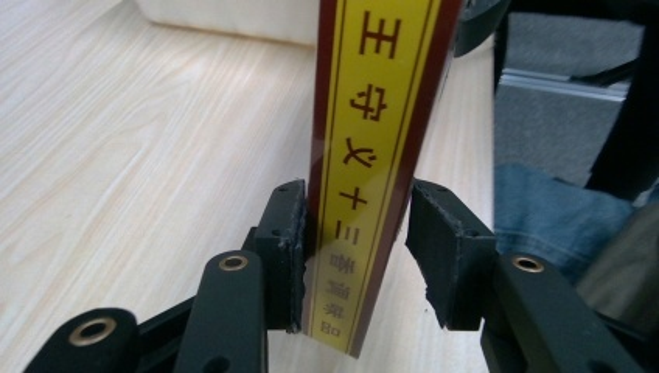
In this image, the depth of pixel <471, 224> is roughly 76 millimetres.
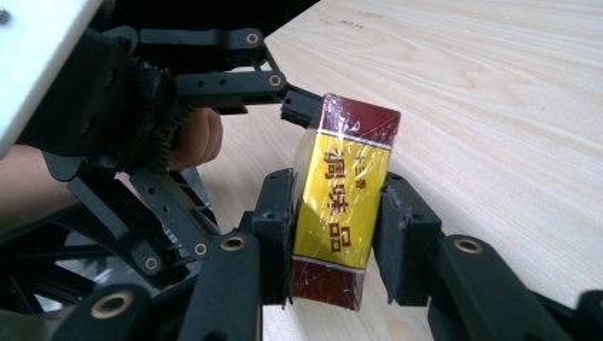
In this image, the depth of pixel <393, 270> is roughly 77 millimetres.
